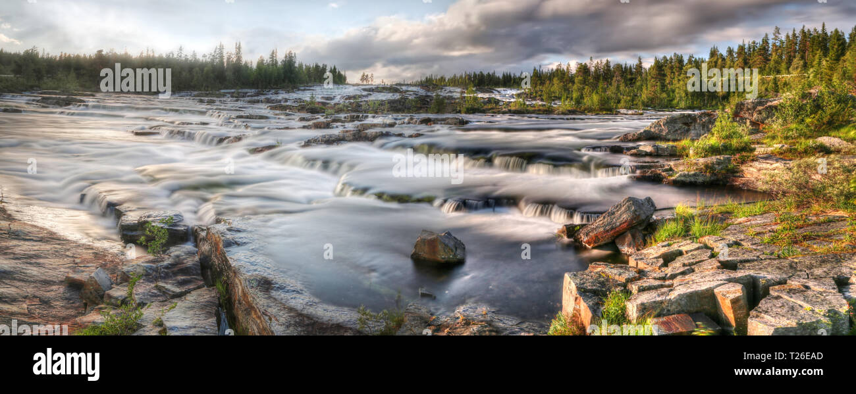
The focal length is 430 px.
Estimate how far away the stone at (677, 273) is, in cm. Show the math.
Endpoints: (665, 278), (693, 268)
Real span ≈ 39.6 cm
Span in pixels = √((693 − 665)² + (278 − 268)²) = 30 px
Depth = focal length × real span ÷ span in pixels = 430 × 39.6 ÷ 30 = 567.6 cm
